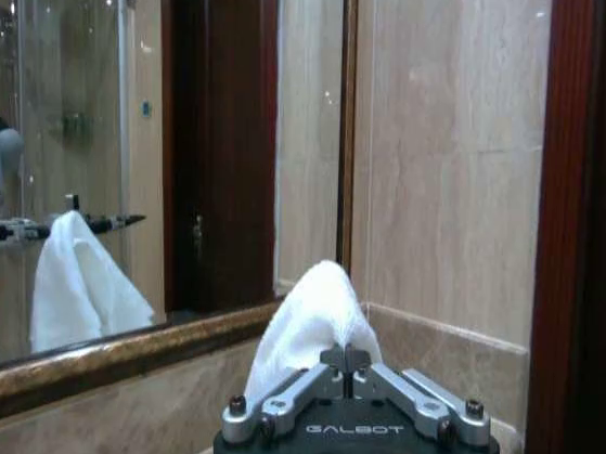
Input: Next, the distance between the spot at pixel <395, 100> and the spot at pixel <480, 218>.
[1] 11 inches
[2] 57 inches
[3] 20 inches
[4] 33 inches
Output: [1] 11 inches
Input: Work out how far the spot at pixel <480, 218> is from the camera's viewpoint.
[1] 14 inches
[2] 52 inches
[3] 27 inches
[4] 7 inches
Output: [3] 27 inches
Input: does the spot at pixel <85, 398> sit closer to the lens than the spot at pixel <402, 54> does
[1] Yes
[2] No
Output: [1] Yes
